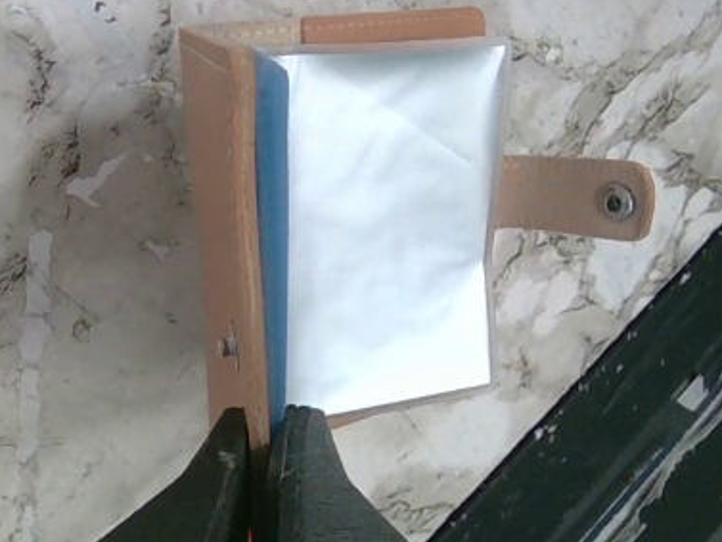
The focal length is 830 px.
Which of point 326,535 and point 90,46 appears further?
point 90,46

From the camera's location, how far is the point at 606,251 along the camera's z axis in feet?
1.061

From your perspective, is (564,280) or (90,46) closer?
(90,46)

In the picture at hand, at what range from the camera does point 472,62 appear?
198 millimetres

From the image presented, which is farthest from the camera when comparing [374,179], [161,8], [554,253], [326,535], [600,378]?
[600,378]

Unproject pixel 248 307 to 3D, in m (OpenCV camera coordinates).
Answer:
(-0.018, 0.006, 0.127)

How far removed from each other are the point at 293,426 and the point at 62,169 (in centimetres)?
11.8

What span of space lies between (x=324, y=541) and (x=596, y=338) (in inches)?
10.37

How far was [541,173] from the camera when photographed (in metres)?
0.203

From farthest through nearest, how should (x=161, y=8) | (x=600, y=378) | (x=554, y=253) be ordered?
(x=600, y=378) > (x=554, y=253) > (x=161, y=8)

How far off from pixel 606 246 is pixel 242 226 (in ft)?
0.744

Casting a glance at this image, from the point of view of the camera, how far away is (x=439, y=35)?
0.215 metres

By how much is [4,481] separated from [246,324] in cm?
12.9

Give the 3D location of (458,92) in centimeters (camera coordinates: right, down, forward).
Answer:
(2.2, -4.1, 19.9)

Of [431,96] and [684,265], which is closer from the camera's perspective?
[431,96]

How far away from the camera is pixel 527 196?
207mm

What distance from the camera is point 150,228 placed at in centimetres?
22.8

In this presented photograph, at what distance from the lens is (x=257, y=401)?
12.8cm

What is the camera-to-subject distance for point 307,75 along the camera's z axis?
7.32 inches

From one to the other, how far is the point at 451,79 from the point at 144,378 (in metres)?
0.117

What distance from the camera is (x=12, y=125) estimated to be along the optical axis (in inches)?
8.05

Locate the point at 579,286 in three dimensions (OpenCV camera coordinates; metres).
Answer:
(0.082, 0.006, 0.319)

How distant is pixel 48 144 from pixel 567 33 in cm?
18.0
